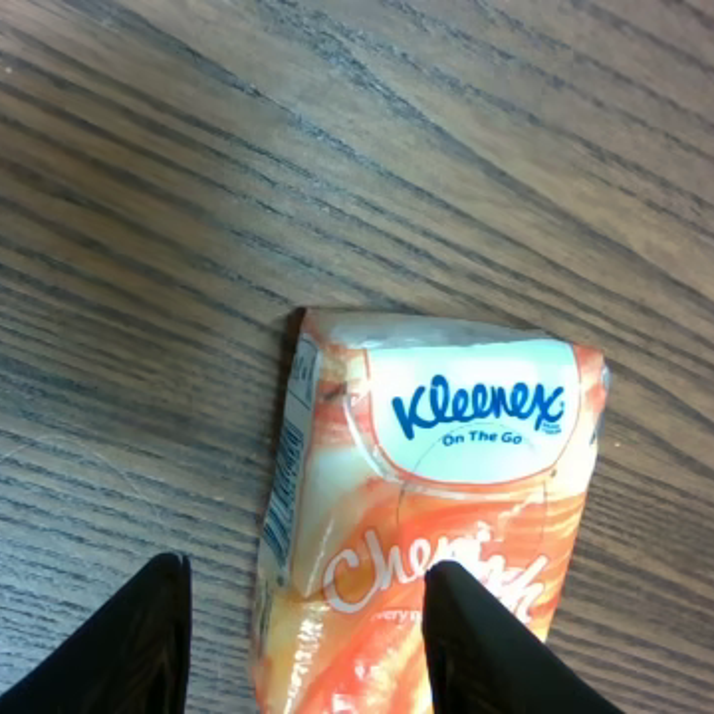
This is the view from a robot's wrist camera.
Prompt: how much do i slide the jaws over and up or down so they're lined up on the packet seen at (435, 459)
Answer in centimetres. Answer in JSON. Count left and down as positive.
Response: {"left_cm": -2.1, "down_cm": -1.0}

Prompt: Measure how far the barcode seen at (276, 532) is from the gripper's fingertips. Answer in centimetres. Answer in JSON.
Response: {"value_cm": 2.6}

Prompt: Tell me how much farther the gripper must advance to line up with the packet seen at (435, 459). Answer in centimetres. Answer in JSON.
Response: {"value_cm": 2.0}

